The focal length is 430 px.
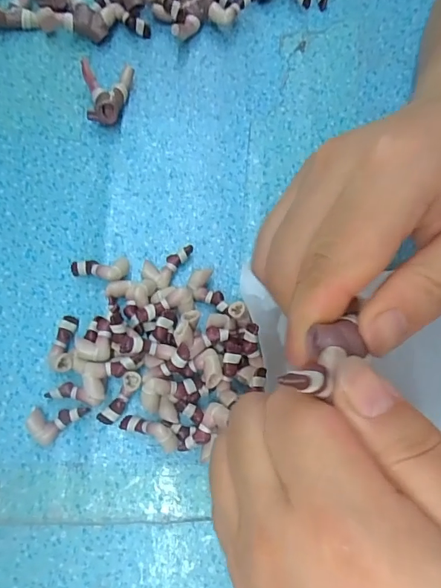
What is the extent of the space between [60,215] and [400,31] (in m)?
0.232

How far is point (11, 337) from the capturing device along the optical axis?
0.694 feet

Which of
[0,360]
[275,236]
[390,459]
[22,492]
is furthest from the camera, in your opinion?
[0,360]

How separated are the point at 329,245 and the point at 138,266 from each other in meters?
0.121

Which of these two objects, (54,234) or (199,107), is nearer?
(54,234)

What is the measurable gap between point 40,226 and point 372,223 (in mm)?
175

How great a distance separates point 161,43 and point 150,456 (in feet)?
0.783

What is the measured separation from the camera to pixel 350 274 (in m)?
0.131

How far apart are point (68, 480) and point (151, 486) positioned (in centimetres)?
3.9

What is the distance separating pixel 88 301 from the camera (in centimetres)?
21.9

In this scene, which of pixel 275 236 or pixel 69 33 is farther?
pixel 69 33

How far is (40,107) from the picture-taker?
0.259 m

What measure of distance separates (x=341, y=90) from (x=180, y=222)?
0.126 meters

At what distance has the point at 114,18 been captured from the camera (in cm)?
27.0

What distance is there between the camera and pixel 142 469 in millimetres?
192

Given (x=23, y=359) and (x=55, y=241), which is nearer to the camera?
(x=23, y=359)

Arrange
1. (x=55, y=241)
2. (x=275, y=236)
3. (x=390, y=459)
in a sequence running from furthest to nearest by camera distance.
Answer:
1. (x=55, y=241)
2. (x=275, y=236)
3. (x=390, y=459)

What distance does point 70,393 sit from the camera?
0.196m

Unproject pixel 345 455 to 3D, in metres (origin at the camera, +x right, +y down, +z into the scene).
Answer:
(0.030, 0.040, 0.103)

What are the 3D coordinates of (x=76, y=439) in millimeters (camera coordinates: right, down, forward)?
(-69, 70, 195)

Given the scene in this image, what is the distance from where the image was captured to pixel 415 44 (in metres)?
0.284

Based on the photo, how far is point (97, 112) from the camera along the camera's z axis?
0.804ft

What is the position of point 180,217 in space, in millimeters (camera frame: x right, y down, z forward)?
(-22, -39, 239)
